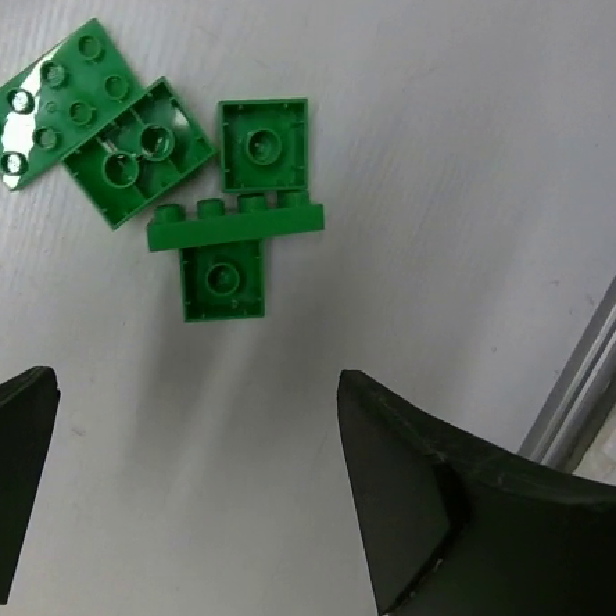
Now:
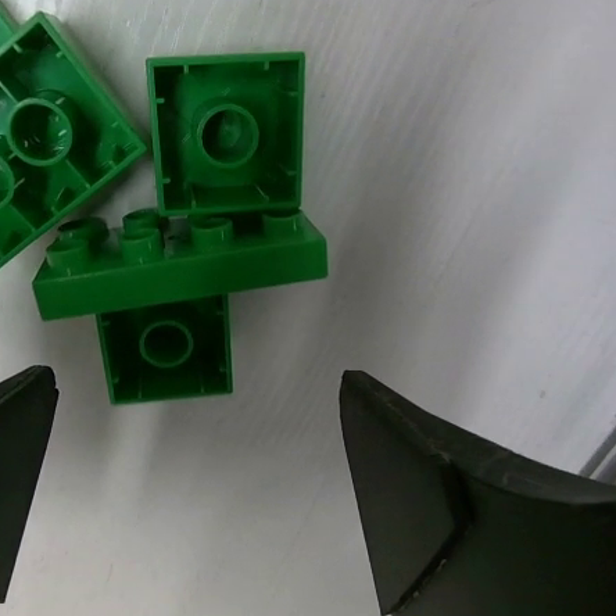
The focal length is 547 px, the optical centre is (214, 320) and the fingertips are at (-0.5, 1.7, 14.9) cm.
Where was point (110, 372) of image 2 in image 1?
[185, 297]
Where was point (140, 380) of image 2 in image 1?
[204, 305]
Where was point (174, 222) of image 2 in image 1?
[229, 199]
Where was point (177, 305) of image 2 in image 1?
[230, 250]
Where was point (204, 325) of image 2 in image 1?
[247, 267]
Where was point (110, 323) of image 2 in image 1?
[187, 262]
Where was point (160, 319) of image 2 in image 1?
[219, 262]
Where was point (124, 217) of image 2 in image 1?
[197, 202]
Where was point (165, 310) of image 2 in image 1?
[223, 255]
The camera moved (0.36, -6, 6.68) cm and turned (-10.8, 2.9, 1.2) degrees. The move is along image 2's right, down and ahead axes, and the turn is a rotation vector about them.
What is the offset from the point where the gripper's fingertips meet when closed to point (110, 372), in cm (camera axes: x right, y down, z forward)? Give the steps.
In image 1: (185, 297)
Lens distortion: small
Without the rotation = (185, 297) rotated by (10.8, -2.9, -1.2) degrees = (154, 192)
Parallax in y = 192 - 372 = -180 px
Pixels from centre = 192 - 320 = -128 px
Depth = (focal length × move down - pixels from centre × move ahead) / parallax = (547 × (-6) - (-128) × 6.68) / (-180) = (-3282 - (-855.04)) / (-180) = -2426.96 / (-180) = 13.5 cm
Right of the camera = (x - centre x) × depth / focal length = (110 - 214) × 13.5 / 547 = -2.6 cm
Down from the camera = (y - centre y) × depth / focal length = (372 - 320) × 13.5 / 547 = 1.3 cm
From the fingertips = (right, down, depth) - fingertips = (-2.6, 1.3, 13.5) - (-0.5, 1.7, 14.9) = (-2.1, -0.4, -1.4) cm
Would the fingertips close on that exact spot? maybe
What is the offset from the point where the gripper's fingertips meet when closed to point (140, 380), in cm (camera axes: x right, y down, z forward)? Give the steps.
In image 1: (204, 305)
Lens distortion: small
Without the rotation = (204, 305) rotated by (10.8, -2.9, -1.2) degrees = (174, 200)
Parallax in y = 200 - 380 = -180 px
Pixels from centre = 200 - 320 = -120 px
Depth = (focal length × move down - pixels from centre × move ahead) / parallax = (547 × (-6) - (-120) × 6.68) / (-180) = (-3282 - (-801.6)) / (-180) = -2480.4 / (-180) = 13.8 cm
Right of the camera = (x - centre x) × depth / focal length = (140 - 214) × 13.8 / 547 = -1.9 cm
Down from the camera = (y - centre y) × depth / focal length = (380 - 320) × 13.8 / 547 = 1.5 cm
From the fingertips = (right, down, depth) - fingertips = (-1.9, 1.5, 13.8) - (-0.5, 1.7, 14.9) = (-1.4, -0.2, -1.1) cm
Would the fingertips close on that exact spot? yes
